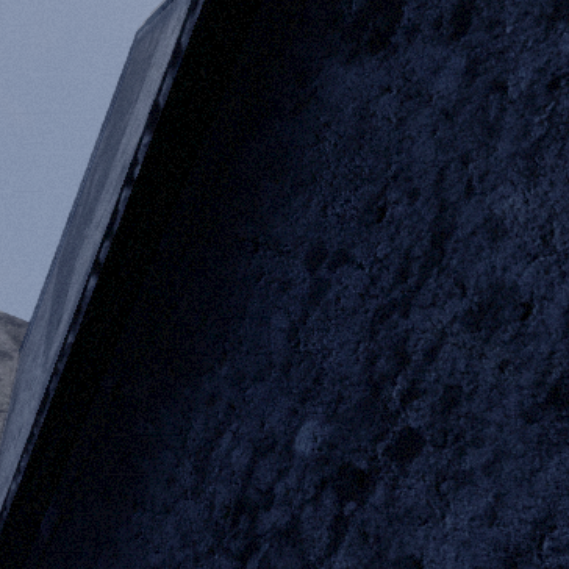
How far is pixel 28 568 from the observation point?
3.38 meters

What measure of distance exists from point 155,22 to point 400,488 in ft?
18.2

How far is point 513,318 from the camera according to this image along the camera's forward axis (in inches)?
88.6

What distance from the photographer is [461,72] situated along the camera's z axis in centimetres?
232

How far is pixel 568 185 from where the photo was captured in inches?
85.8

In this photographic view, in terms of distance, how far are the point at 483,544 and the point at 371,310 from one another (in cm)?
108

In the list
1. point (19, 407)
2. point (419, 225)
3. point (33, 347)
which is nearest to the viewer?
point (419, 225)

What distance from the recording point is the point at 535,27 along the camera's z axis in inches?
87.3

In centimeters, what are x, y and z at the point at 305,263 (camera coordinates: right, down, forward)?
(9, -11, 259)

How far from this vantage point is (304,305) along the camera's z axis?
2596 millimetres

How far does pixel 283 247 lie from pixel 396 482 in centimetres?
123

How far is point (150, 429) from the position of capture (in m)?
2.96

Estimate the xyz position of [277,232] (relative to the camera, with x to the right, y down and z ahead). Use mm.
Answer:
(-55, -278, 2649)

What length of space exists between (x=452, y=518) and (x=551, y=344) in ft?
2.81

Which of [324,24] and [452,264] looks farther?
[324,24]

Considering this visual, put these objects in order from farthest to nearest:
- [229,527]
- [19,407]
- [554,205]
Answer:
[19,407] > [229,527] > [554,205]

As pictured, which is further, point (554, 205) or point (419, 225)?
point (419, 225)

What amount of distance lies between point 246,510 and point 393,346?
3.95 ft

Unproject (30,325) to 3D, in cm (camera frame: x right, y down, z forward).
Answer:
(-459, 74, 842)

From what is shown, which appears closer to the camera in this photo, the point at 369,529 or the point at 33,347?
the point at 369,529

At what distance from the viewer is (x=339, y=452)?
2526 mm

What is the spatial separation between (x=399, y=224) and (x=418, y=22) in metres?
0.92

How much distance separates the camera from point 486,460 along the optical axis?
7.51ft
